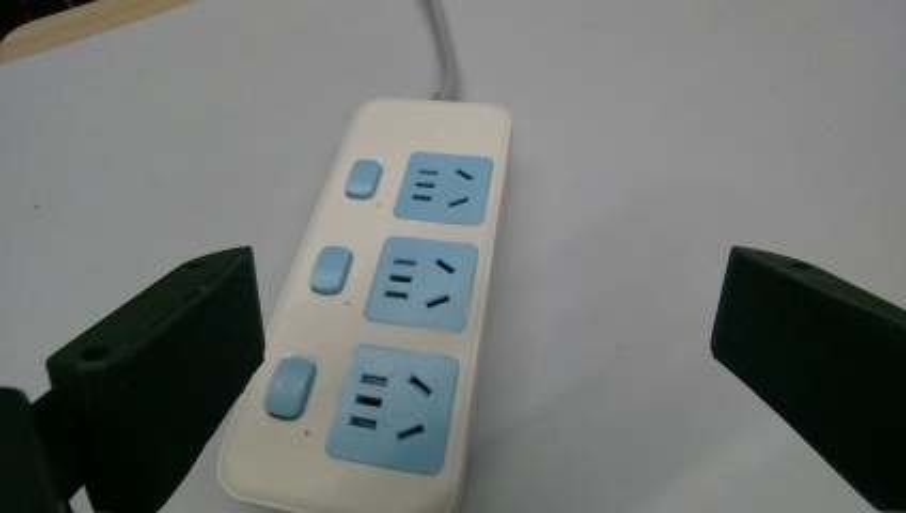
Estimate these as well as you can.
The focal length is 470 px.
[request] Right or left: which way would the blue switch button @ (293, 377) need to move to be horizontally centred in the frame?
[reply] Right.
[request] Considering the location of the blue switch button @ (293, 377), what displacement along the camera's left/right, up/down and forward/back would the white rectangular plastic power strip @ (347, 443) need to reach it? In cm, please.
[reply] Left by 1.9 cm, then up by 1.6 cm, then forward by 1.0 cm.
